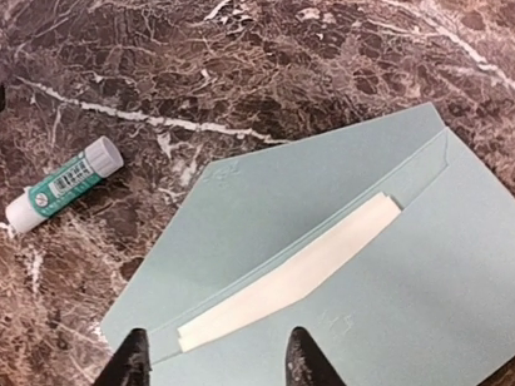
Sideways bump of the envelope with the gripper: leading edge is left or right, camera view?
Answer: Right.
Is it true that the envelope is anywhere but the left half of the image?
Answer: Yes.
